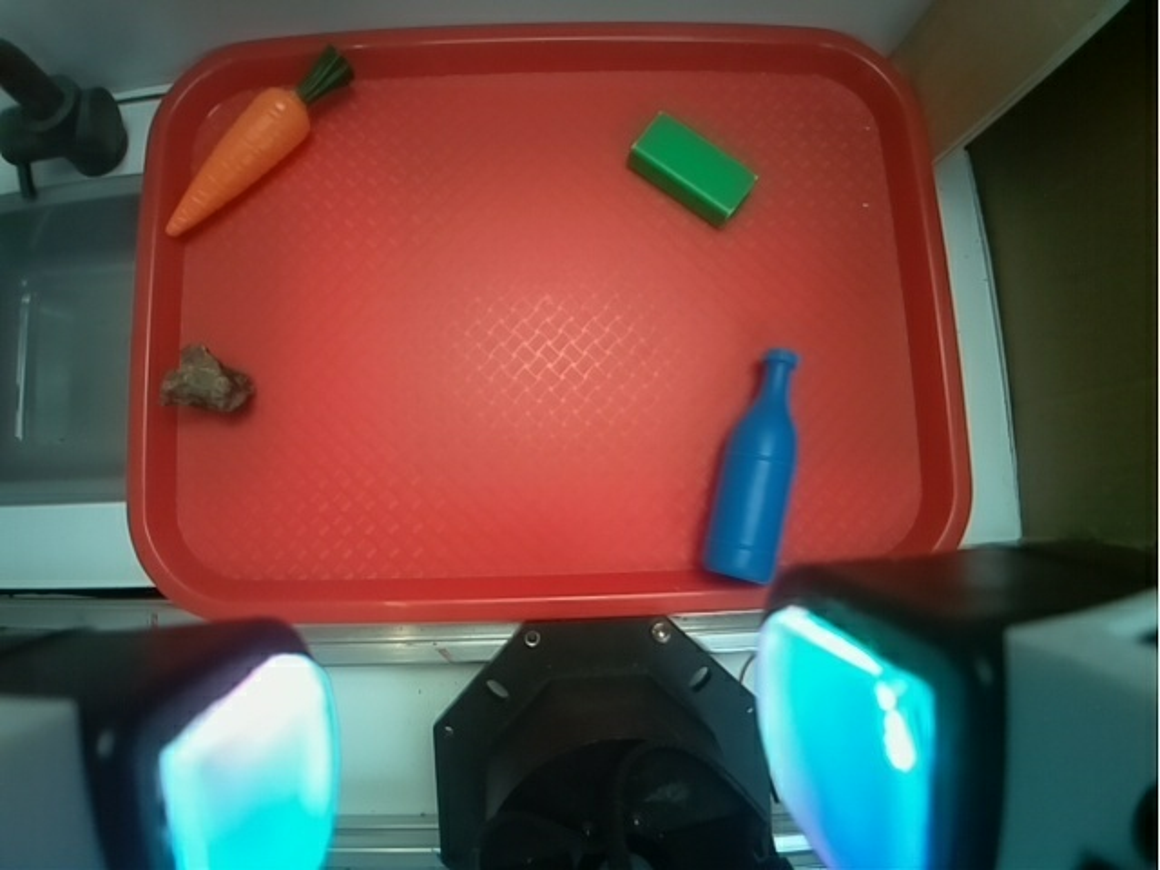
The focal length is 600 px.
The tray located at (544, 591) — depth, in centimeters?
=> 29.1 centimeters.
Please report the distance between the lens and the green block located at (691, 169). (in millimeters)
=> 313 millimeters.
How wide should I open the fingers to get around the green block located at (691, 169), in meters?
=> 0.037 meters.
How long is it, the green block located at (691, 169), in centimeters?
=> 6.5 centimeters.
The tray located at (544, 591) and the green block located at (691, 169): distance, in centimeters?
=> 23.2 centimeters.
